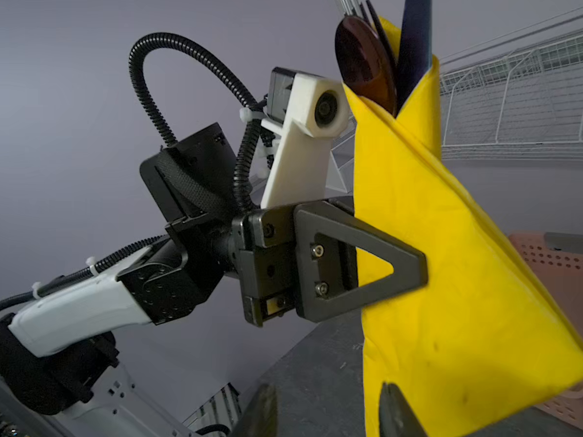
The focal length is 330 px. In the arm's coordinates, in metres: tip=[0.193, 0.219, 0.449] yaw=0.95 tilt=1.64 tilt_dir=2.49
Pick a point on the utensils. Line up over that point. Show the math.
Utensils: at (364, 60)
Where the gripper would land: below the picture
Gap right in the picture ≈ 0.056 m
Gap up in the picture ≈ 0.108 m
Picture right, in the arm's axes = (cos(yaw), sin(yaw)) = (cos(0.95), sin(0.95)) = (0.582, 0.813)
Picture up, in the arm's axes = (-sin(yaw), cos(yaw)) = (-0.813, 0.582)
Move = gap right × picture right + gap up × picture up = 0.056 × (0.582, 0.813) + 0.108 × (-0.813, 0.582) = (-0.055, 0.108) m
Goal = tip + move = (0.193, 0.219) + (-0.055, 0.108) = (0.138, 0.327) m
Distance to move = √((-0.055)² + 0.108²) = 0.121 m
Lined up before the move (within 0.02 m)? 0.121 ≥ 0.02, so no
